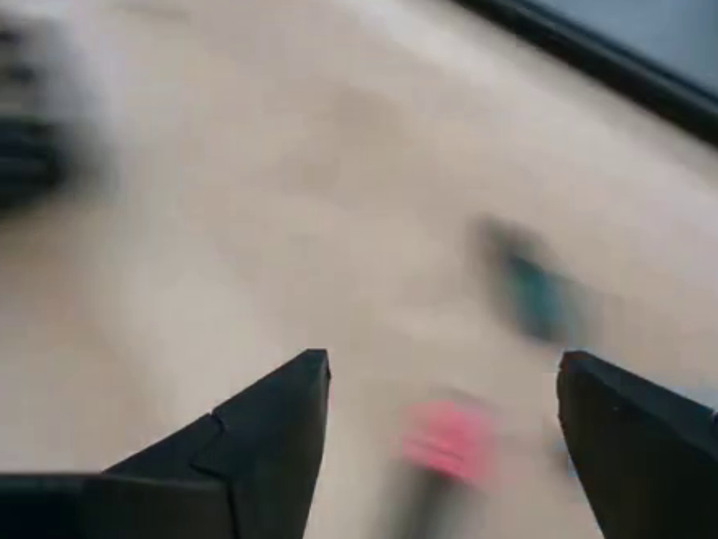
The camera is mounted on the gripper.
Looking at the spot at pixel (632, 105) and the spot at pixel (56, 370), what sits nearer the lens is the spot at pixel (56, 370).
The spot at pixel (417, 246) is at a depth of 0.259m.
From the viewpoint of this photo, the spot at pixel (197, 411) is 0.216m away.
